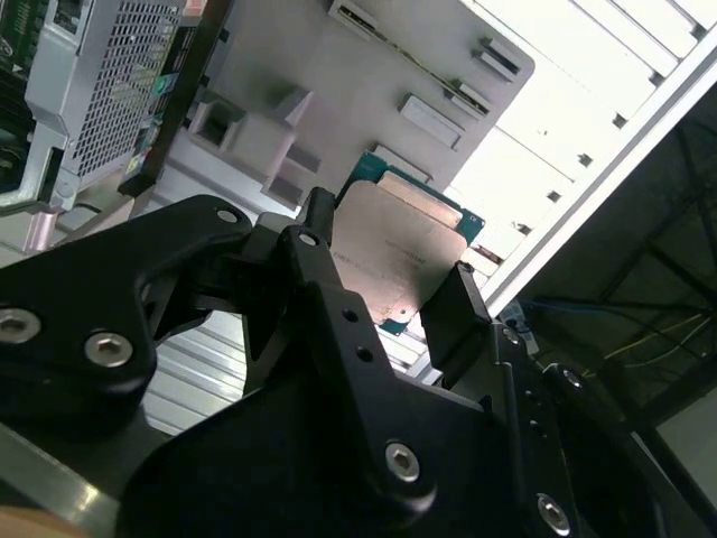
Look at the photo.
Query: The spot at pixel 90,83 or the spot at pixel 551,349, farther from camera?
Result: spot at pixel 551,349
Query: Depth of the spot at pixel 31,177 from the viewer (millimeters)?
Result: 245
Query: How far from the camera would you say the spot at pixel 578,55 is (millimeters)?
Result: 352
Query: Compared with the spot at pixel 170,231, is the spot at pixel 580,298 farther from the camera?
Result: yes
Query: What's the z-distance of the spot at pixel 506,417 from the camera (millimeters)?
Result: 85
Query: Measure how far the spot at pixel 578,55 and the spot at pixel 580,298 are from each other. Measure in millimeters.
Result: 1179
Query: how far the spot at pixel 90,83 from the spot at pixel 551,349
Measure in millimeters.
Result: 1523
